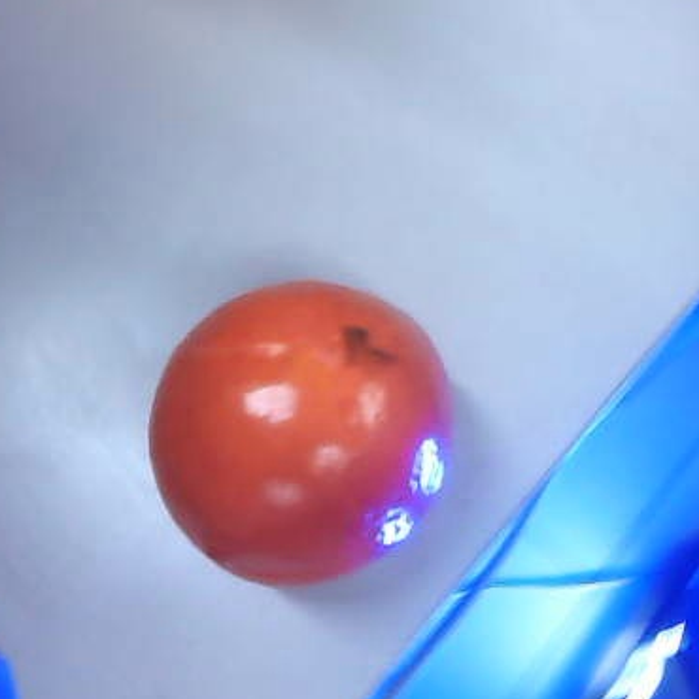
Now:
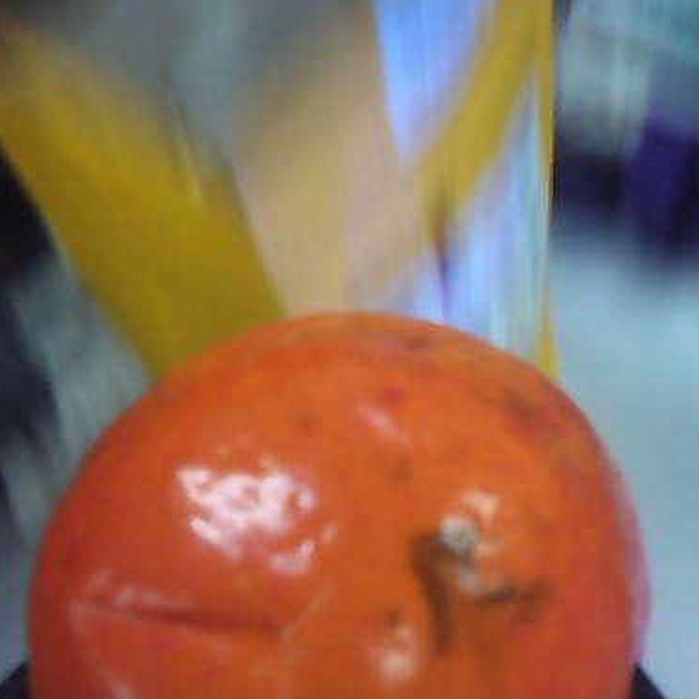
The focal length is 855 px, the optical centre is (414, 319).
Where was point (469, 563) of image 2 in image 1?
moved
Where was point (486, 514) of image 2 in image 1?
moved
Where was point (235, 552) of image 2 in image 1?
moved
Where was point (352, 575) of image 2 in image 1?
moved
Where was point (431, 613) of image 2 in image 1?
moved
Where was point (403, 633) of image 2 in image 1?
moved
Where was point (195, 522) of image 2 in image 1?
moved
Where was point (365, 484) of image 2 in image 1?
moved
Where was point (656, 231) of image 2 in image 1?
out of view
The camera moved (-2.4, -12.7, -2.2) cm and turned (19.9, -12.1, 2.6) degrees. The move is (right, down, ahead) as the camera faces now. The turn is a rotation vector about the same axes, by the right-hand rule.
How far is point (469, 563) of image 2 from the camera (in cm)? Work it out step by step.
Match in image 1: it moved, so can't triangulate
Depth by eye ≈ 7.1 cm
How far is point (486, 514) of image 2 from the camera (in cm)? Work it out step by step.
Match in image 1: it moved, so can't triangulate
Depth by eye ≈ 7.3 cm
